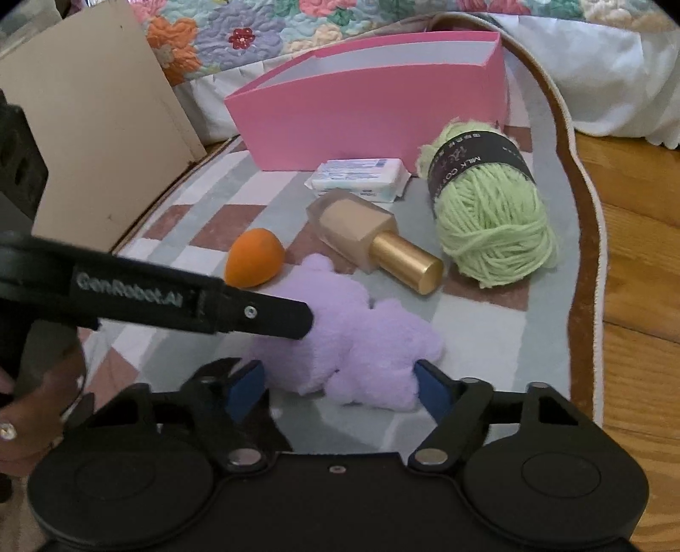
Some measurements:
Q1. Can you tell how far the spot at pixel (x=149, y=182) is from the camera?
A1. Roughly 42.9 cm.

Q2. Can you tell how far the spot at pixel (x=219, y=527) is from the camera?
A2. Roughly 3.8 cm.

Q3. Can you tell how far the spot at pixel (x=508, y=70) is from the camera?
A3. Roughly 28.3 cm.

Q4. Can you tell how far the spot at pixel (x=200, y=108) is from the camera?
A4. Roughly 48.7 cm.

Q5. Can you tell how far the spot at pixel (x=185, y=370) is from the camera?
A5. Roughly 21.0 cm.

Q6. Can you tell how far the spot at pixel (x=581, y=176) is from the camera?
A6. Roughly 22.1 cm.

